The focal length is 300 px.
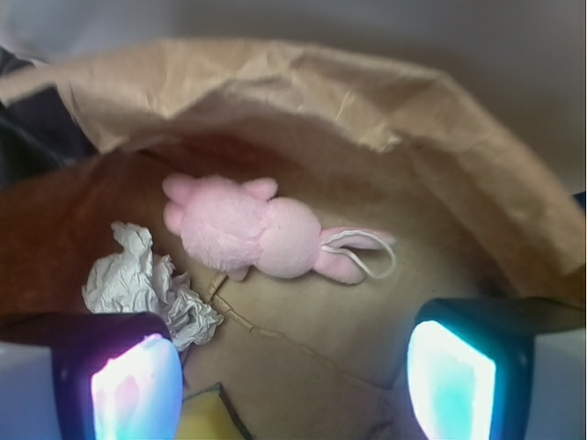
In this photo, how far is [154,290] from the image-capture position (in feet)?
0.442

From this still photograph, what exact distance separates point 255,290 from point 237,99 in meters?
0.111

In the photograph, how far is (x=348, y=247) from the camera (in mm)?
161

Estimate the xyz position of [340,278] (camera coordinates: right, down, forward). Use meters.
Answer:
(0.032, 0.028, 0.159)

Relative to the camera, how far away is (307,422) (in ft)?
0.517

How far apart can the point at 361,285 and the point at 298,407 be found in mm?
74

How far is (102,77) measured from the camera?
3.34 inches

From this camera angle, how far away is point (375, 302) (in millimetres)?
164

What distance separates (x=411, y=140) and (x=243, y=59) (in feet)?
0.190

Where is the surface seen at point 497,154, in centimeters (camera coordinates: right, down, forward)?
(6.0, -1.9, 7.9)

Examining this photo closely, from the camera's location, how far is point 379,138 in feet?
0.320

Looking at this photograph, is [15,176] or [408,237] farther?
[408,237]

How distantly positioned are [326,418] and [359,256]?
0.089 m

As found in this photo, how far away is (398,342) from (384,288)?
2.9 centimetres

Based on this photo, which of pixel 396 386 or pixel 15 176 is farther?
pixel 396 386

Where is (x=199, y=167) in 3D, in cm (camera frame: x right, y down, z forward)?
(-4.7, -3.4, 17.9)

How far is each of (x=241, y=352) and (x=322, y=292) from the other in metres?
0.056

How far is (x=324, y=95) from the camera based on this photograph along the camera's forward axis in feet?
0.303

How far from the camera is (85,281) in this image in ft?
0.608

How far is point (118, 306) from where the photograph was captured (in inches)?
5.42
